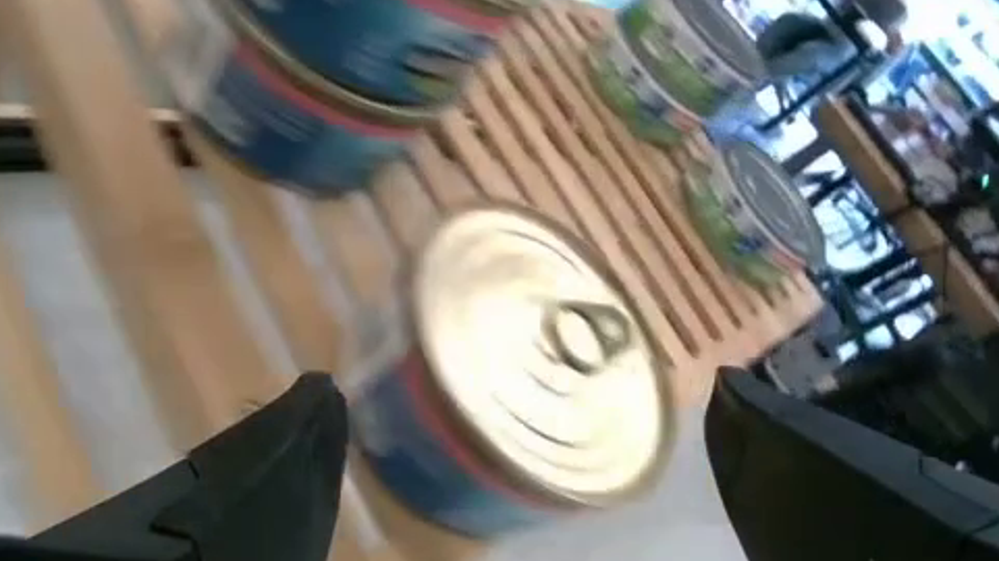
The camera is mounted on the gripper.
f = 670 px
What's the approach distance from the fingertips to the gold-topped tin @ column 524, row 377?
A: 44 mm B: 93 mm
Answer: A
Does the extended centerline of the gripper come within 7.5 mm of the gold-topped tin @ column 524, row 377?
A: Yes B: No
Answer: B
